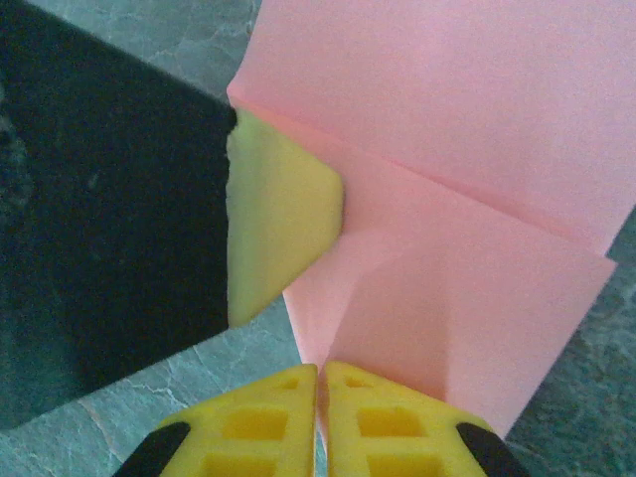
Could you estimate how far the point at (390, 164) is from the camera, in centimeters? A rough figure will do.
9
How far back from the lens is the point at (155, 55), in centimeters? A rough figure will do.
13
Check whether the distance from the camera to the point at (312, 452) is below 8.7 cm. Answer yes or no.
yes
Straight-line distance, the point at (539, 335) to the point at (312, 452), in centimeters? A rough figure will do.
5
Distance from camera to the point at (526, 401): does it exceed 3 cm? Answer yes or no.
yes
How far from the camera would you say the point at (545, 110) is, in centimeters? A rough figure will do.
7
